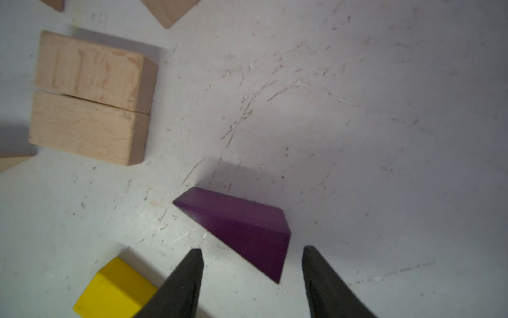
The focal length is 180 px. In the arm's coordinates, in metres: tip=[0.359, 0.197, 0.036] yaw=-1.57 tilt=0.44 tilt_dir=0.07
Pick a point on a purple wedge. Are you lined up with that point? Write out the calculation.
Purple wedge: pixel (241, 228)
Where the gripper would land: (252, 258)
Error right in the picture ≈ -0.005 m
Error up in the picture ≈ 0.019 m
Picture right, in the arm's axes = (cos(yaw), sin(yaw)) = (cos(-1.57), sin(-1.57)) = (0.001, -1.000)
Picture up, in the arm's axes = (-sin(yaw), cos(yaw)) = (1.000, 0.001)
Move = error right × picture right + error up × picture up = -0.005 × (0.001, -1.000) + 0.019 × (1.000, 0.001) = (0.019, 0.005) m
New position = tip + move = (0.359, 0.197) + (0.019, 0.005) = (0.378, 0.202) m
Distance to move = √(0.019² + 0.005²) = 0.01965 m
Lined up (within 0.02 m)? 0.01965 < 0.02, so yes
